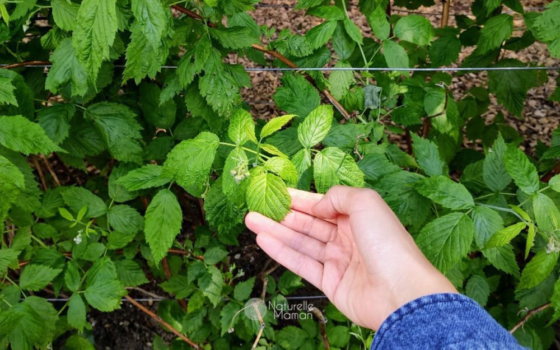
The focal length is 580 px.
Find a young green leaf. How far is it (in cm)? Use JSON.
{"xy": [162, 223], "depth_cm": 54.0}
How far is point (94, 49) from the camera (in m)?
0.435
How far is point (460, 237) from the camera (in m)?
0.473
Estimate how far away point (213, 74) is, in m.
0.483
